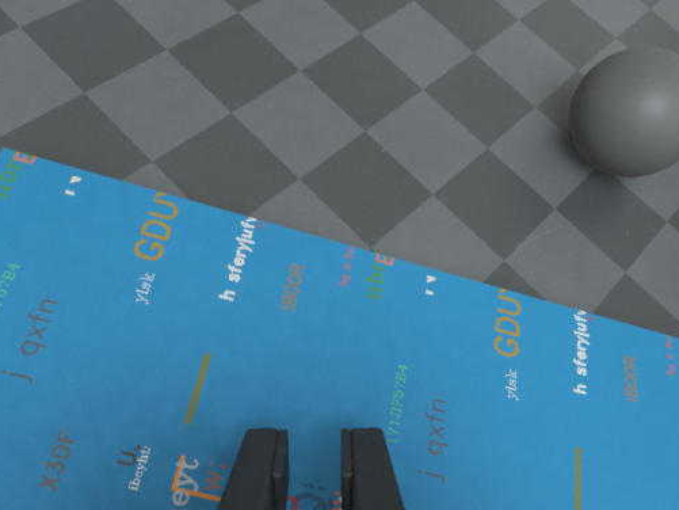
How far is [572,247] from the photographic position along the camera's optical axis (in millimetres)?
214

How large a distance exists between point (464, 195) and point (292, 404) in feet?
0.318

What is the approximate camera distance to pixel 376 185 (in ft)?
0.679

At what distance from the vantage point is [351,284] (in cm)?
17.4

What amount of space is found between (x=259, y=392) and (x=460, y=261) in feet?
0.264

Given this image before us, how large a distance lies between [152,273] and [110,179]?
1.17 inches

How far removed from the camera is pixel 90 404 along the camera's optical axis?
0.144 metres

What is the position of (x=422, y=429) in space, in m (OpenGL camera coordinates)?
(0.021, -0.044, -0.159)

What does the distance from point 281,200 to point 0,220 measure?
0.250 ft

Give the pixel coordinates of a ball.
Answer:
[637,111]

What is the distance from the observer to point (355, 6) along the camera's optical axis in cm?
24.3

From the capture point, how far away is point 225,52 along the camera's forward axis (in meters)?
0.218

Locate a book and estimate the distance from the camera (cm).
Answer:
(229,324), 16.0 cm

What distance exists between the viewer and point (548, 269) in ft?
0.681

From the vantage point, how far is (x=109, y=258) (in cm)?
16.1

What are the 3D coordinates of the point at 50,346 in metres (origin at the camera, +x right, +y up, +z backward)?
(-0.067, -0.021, -0.148)
